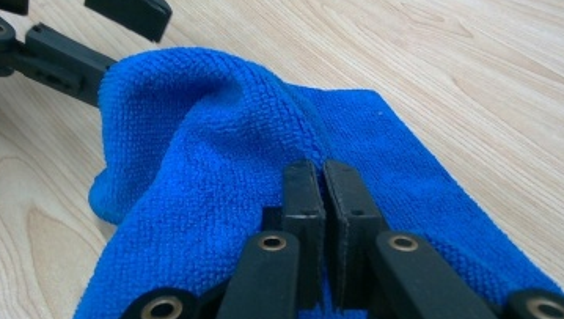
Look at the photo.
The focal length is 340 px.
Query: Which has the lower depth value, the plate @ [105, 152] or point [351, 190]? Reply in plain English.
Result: I can't see the plate here.
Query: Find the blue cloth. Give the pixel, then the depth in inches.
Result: [214, 157], 4.6 inches
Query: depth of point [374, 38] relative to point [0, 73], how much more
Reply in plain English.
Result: The extra depth of point [374, 38] over point [0, 73] is 4.1 inches.
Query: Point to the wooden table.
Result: [506, 73]
